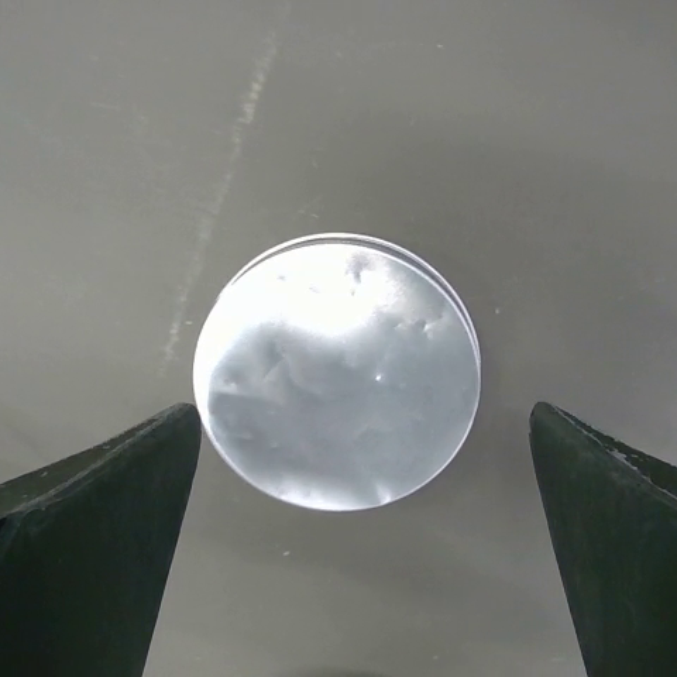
the silver disc lid less than 1.9 inches from the end effector fingertips
Answer:
yes
